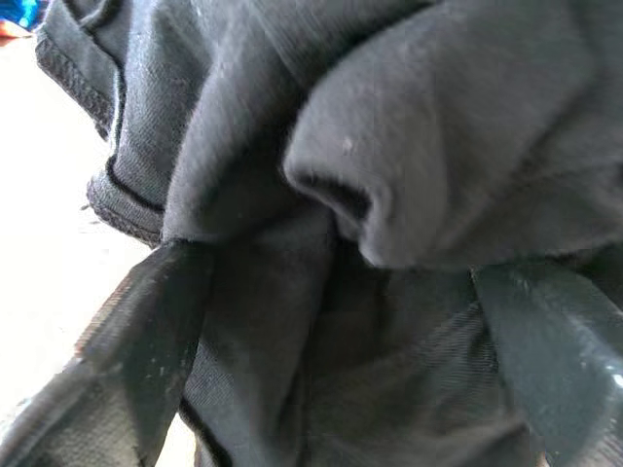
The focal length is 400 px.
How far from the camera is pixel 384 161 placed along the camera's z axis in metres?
0.050

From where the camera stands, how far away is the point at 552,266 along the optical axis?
6.8 cm

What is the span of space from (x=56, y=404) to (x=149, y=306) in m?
0.018

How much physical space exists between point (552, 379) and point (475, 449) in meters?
0.050

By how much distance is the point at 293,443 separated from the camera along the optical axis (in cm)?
10.3

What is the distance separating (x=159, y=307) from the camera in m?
0.066

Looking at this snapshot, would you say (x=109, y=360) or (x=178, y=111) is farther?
(x=178, y=111)

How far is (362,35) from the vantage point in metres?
0.054

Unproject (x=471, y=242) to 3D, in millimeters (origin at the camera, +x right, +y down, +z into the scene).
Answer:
(27, 2, 65)

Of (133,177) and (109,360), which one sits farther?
(133,177)

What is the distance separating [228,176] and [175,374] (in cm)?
4.3

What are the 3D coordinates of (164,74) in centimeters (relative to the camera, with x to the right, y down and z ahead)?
(-3.0, -3.1, 8.0)

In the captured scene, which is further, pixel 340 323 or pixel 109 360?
pixel 340 323

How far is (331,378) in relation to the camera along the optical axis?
10.0 centimetres

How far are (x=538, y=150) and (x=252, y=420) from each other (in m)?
0.084

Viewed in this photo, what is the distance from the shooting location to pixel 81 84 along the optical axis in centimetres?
10.3

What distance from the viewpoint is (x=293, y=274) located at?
0.086 meters

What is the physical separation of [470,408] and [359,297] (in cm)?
3.9

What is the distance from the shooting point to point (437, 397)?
0.100 m

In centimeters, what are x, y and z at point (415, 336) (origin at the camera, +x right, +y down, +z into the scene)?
(2.5, 2.6, 9.5)

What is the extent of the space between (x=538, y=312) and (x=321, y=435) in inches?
2.63
